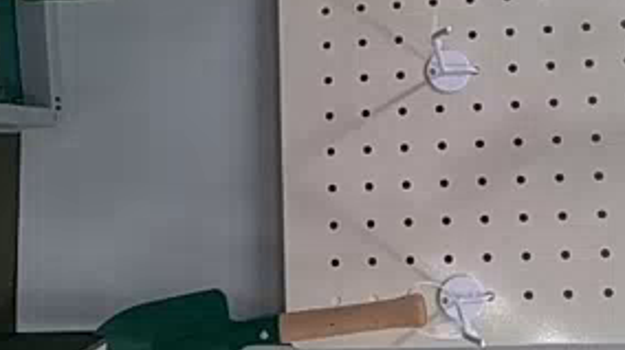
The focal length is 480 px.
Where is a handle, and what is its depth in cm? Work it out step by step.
Location: (335, 322)
Edge pixels: (281, 326), (425, 309)
Apparent size = sqrt((425 - 281)**2 + (326 - 309)**2) = 145 px
Real size ~ 8.7 cm
Distance = focal length * real size / apparent size = 480 * 8.7 / 145 = 28.8 cm
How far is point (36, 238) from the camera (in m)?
0.434
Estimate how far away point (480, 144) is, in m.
0.368
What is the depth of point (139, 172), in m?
0.427
